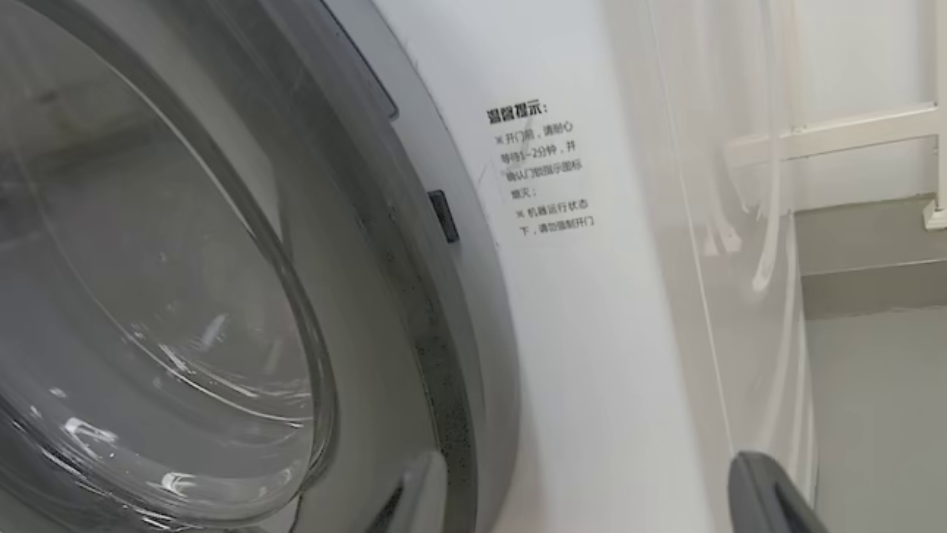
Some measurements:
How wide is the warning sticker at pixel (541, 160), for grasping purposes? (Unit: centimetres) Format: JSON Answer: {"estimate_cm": 3.2}
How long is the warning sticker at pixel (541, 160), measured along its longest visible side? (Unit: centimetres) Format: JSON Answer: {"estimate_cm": 4.7}
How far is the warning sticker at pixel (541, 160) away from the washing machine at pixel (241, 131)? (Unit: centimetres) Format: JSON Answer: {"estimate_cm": 10.0}
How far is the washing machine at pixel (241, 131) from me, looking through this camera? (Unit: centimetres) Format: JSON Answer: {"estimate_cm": 23.8}
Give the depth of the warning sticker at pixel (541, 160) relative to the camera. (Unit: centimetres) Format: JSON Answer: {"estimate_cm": 24.5}
